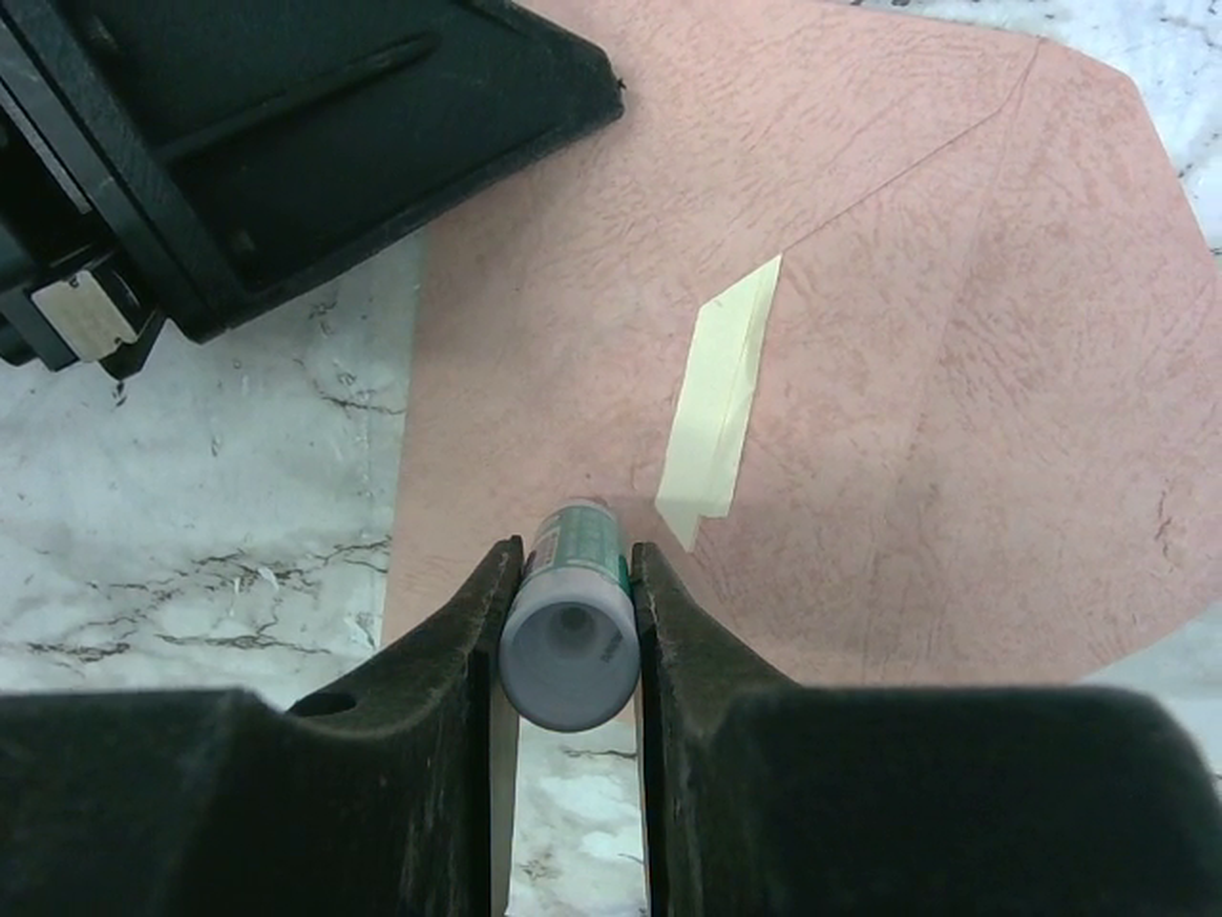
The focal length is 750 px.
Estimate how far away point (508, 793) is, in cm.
11.6
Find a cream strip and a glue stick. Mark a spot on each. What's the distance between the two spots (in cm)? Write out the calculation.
Cream strip: pixel (724, 392), depth ≈ 16.2 cm
Glue stick: pixel (569, 658), depth ≈ 10.2 cm
Difference in the image plane ≈ 5.1 cm
Depth difference = 16.2 - 10.2 = 6.0 cm
Total distance = √(difference in the image plane² + depth difference²) = √(5.1² + 6.0²) = 7.9 cm
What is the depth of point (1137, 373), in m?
0.15
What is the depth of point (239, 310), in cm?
10.7
